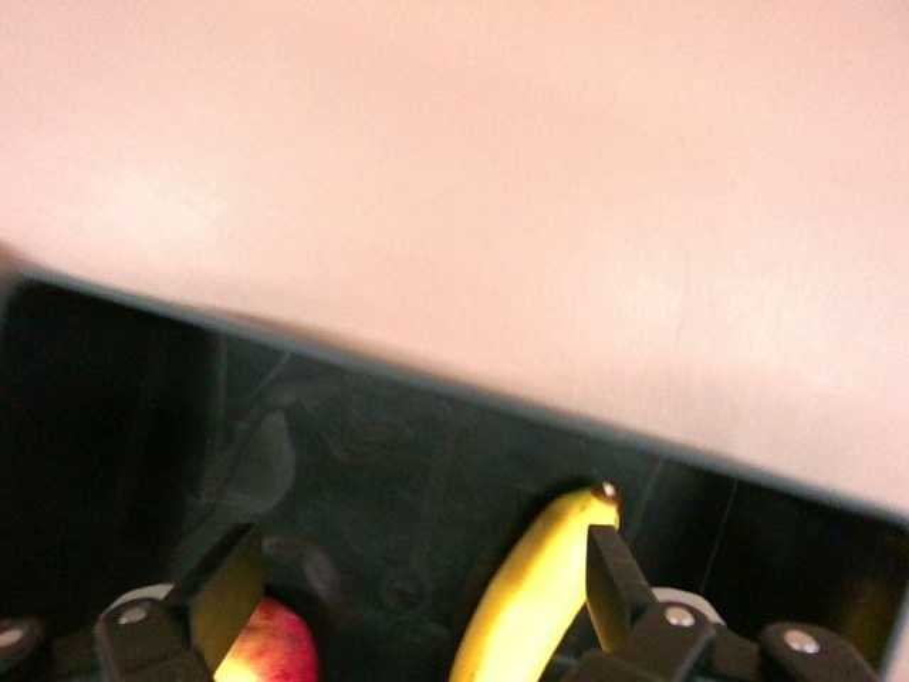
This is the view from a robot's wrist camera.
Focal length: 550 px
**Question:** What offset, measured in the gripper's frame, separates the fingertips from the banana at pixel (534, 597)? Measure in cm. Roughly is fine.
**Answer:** right: 4 / down: 6 / forward: 8

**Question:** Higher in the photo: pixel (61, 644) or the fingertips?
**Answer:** the fingertips

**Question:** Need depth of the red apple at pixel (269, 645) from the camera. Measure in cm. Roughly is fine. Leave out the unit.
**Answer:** 23

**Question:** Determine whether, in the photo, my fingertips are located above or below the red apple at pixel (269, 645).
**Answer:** above

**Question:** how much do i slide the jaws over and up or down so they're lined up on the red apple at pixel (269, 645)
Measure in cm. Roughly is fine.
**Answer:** left: 7 / down: 7

